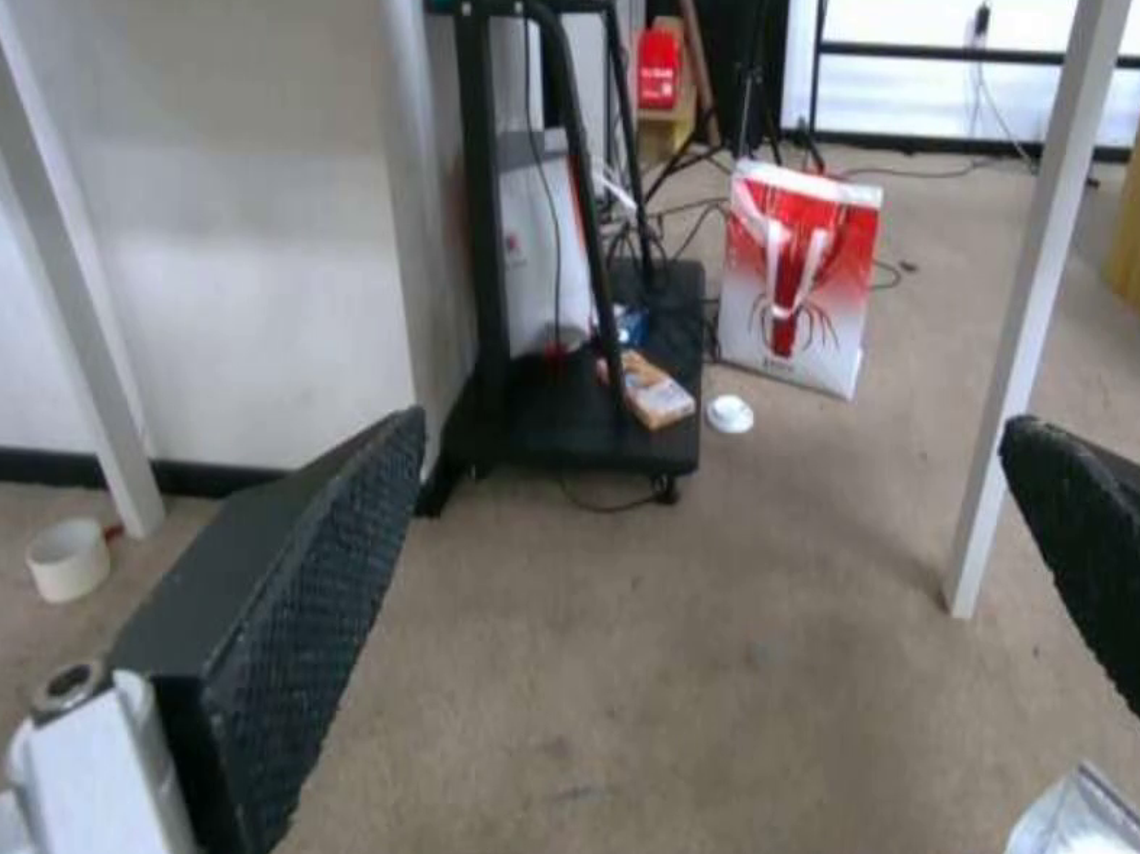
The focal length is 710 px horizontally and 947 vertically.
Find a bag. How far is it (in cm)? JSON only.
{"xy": [801, 229], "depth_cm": 130.8}
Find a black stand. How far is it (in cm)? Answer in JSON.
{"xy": [535, 410], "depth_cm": 117.3}
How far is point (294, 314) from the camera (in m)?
0.98
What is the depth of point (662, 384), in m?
1.20
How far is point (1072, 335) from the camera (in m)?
1.63
